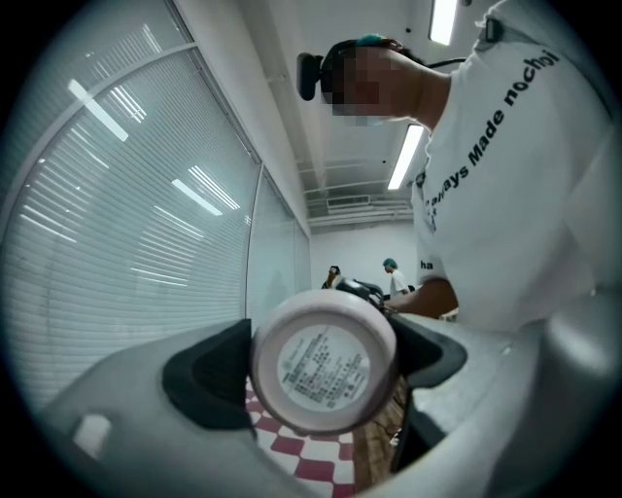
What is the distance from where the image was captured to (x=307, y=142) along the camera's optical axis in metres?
2.161

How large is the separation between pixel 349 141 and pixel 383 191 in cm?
156.0

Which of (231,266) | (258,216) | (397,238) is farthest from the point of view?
(397,238)

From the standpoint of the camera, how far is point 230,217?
0.864m

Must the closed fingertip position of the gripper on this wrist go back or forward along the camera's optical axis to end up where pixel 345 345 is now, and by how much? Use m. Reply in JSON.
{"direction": "back", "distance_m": 0.030}

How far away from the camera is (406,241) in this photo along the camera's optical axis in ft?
11.180

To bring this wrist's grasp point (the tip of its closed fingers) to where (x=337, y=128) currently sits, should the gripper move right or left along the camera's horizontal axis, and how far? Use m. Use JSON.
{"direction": "right", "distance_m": 0.317}

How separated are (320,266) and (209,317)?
2873 millimetres

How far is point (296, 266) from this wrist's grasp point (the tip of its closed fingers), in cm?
218.5

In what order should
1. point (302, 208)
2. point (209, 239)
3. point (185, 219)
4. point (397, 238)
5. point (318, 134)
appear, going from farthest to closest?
point (397, 238), point (302, 208), point (318, 134), point (209, 239), point (185, 219)

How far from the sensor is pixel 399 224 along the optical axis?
360.7cm

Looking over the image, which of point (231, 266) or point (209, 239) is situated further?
point (231, 266)

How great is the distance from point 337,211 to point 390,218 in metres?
1.348

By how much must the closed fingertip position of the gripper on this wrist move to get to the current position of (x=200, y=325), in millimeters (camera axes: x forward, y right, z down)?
(424, -554, 307)

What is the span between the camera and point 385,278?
314.2 cm

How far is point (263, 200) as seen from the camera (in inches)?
54.12

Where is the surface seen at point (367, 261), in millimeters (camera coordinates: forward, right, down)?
(3343, 1177, 303)

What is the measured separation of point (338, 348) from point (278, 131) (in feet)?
8.192

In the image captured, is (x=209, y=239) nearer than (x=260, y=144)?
Yes

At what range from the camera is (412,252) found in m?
3.286

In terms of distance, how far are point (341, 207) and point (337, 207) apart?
0.092m

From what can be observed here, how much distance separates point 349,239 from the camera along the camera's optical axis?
3.603 meters

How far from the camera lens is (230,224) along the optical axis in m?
0.863

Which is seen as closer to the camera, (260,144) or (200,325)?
(200,325)

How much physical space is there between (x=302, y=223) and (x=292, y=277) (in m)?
1.261

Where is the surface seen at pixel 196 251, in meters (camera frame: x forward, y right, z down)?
(0.586, -0.576, 0.015)

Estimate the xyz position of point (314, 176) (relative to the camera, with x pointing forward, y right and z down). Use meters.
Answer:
(2.961, -0.071, -1.538)
